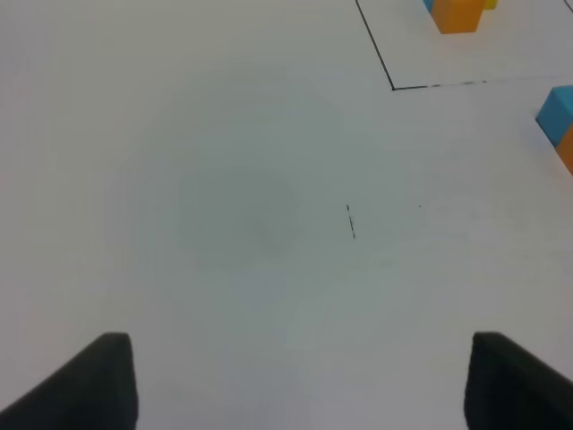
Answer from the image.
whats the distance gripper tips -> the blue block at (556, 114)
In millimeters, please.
About 446 millimeters
